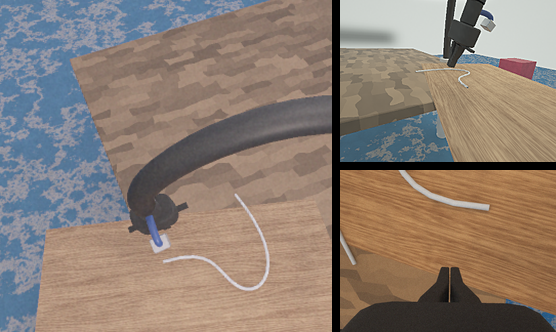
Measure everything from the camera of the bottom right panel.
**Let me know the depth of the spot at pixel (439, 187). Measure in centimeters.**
From the viewpoint of this photo, the spot at pixel (439, 187) is 17.4cm away.

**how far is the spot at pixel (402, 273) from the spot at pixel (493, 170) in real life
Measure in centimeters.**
Taking depth into account, the spot at pixel (493, 170) and the spot at pixel (402, 273) are 20.3cm apart.

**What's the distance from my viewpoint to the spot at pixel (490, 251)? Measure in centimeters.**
From where the picture was taken, the spot at pixel (490, 251) is about 19.4cm away.

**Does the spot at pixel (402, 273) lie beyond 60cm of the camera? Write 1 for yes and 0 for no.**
0

